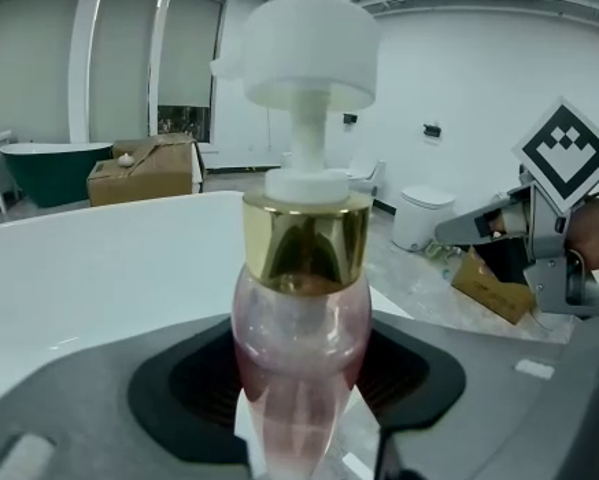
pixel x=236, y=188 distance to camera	98.4 inches
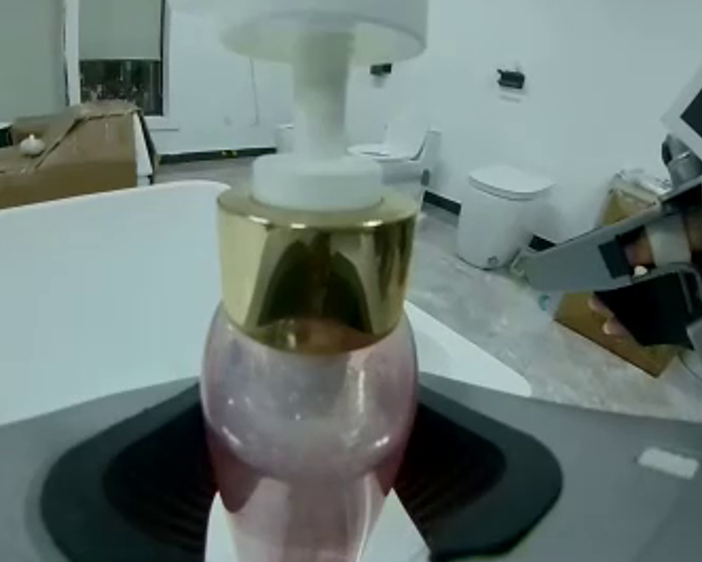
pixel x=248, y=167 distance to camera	110.0 inches
